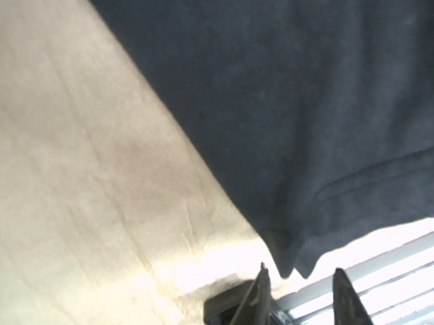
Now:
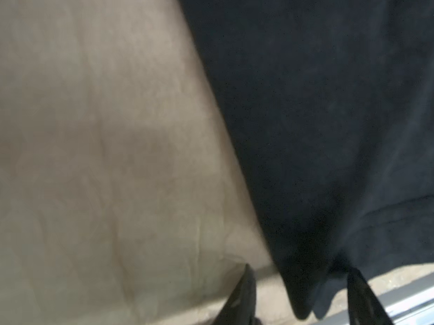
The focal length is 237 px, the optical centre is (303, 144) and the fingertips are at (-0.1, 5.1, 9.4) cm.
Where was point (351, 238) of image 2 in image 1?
[318, 207]
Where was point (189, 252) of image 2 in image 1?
[183, 227]
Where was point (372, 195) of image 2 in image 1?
[321, 167]
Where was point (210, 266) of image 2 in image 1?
[204, 238]
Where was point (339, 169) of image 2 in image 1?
[284, 147]
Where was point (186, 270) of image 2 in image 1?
[185, 241]
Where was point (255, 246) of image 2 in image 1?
[237, 220]
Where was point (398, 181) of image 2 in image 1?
[352, 151]
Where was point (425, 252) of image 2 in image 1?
[393, 214]
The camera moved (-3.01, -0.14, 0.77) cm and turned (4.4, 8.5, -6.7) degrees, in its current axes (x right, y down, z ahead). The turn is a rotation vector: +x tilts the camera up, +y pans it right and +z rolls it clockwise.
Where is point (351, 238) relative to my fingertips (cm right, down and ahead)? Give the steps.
In image 1: (318, 207)
Lens distortion: small
Without the rotation = (318, 207) rotated by (-4.4, -8.5, 6.7) degrees = (274, 227)
Parallax in x = 274 − 351 = -77 px
Pixels from centre = 274 − 303 = -29 px
Depth = (focal length × move right − pixels from centre × move ahead) ÷ parallax = (237 × (-3.01) − (-29) × 0.77) ÷ (-77) = (-713.37 − (-22.33)) ÷ (-77) = -691.04 ÷ (-77) = 9.0 cm
Right of the camera ≈ 1.8 cm
Down from the camera ≈ 3.3 cm
Offset = (right, down, depth) − fingertips = (1.8, 3.3, 9.0) − (-0.1, 5.1, 9.4) = (1.9, -1.8, -0.4) cm
Between the fingers? maybe
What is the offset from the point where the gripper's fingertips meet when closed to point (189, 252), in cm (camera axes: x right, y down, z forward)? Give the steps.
In image 1: (183, 227)
Lens distortion: small
Without the rotation = (183, 227) rotated by (-4.4, -8.5, 6.7) degrees = (119, 239)
Parallax in x = 119 − 189 = -70 px
Pixels from centre = 119 − 303 = -184 px
Depth = (focal length × move right − pixels from centre × move ahead) ÷ parallax = (237 × (-3.01) − (-184) × 0.77) ÷ (-70) = (-713.37 − (-141.68)) ÷ (-70) = -571.69 ÷ (-70) = 8.2 cm
Right of the camera ≈ -3.9 cm
Down from the camera ≈ 3.5 cm
Offset = (right, down, depth) − fingertips = (-3.9, 3.5, 8.2) − (-0.1, 5.1, 9.4) = (-3.8, -1.6, -1.2) cm
Between the fingers? no
